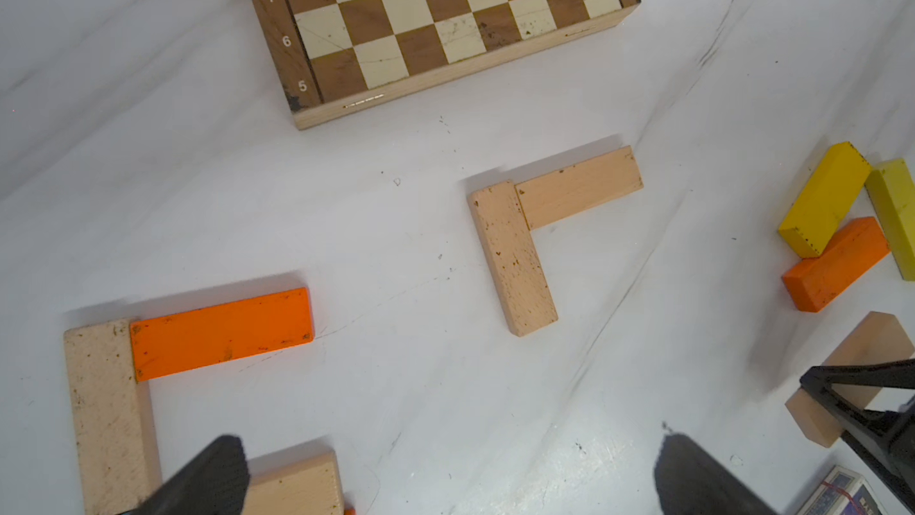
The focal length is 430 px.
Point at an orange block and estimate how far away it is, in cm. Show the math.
Position in the image: (200, 338)
Edge pixels: (216, 306), (227, 361)
Apparent span = √((227 − 216)² + (361 − 306)²) = 56 px
Physical span ≈ 2.9 cm
Distance from the camera = focal length × physical span / apparent span = 430 × 2.9 / 56 = 22.3 cm
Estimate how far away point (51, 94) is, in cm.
24.2
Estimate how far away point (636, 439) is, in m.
0.288
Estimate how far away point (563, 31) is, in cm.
28.4
